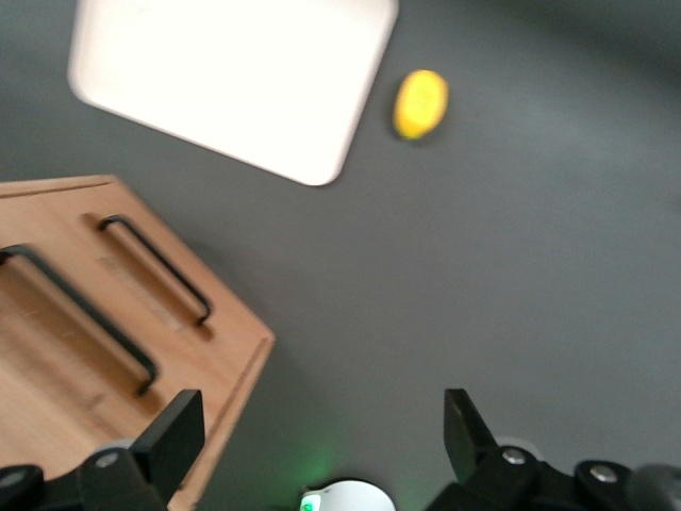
> I want to know how far the surface at 638,277 is from the surface at 496,410. Give it in mm. A rough figure will do. Digits only.
294
> Guess how far the surface at 413,54 is from the lens. Give it in mm. A rough figure will do. Digits only.
530
> Depth to the surface at 386,277, please. Give it in mm. A rough figure will do. Digits only.
613
> Estimate the camera's range to the surface at 505,18. Give it in mm. A rough figure will do. Digits only.
513
> Along the viewing direction, how far away is the surface at 173,52 (mm)? A rough figure will do. Digits only.
543
> From this vantage point, how far off is the surface at 525,218 (mm)? A rough figure will do. Digits only.
577
> For this image, determine the depth of the surface at 496,410. Give it in mm. A rough figure will do. Digits only.
661
